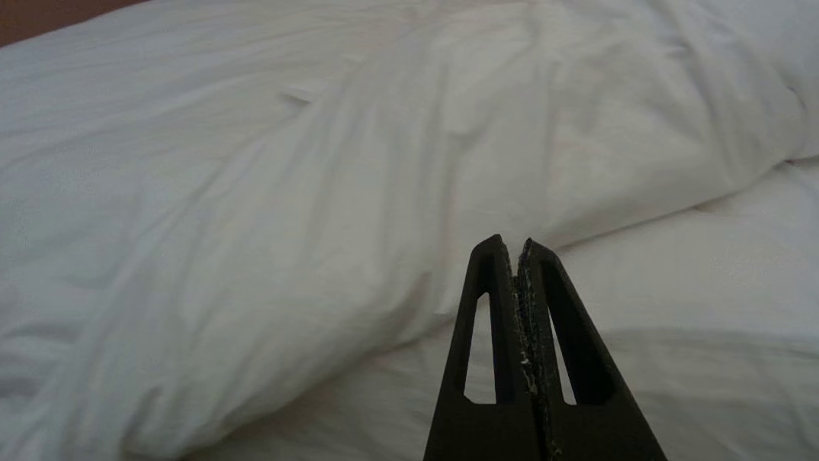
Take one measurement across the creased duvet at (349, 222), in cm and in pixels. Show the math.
True span ≈ 23.3 cm
Endpoints: (295, 114), (408, 341)
Span in pixels = sqrt((408 - 295)^2 + (341 - 114)^2) = 254 px
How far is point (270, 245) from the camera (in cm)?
38.6
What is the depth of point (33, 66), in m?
0.822
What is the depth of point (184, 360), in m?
0.368
